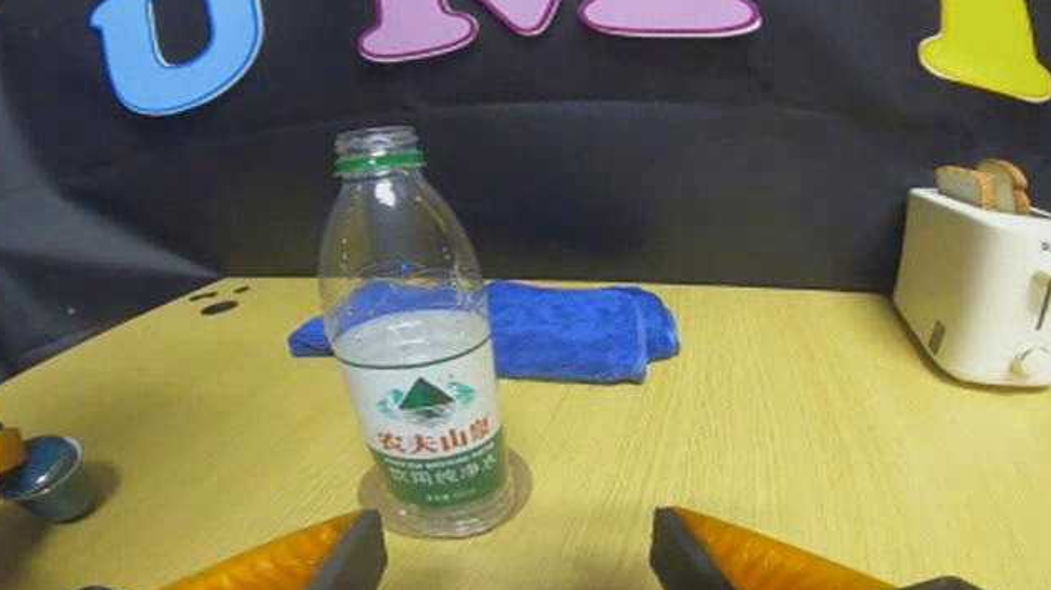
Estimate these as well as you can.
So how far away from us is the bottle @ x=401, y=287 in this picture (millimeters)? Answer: Around 191 mm.
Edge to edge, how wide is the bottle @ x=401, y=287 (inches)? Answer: Maybe 2.4 in.
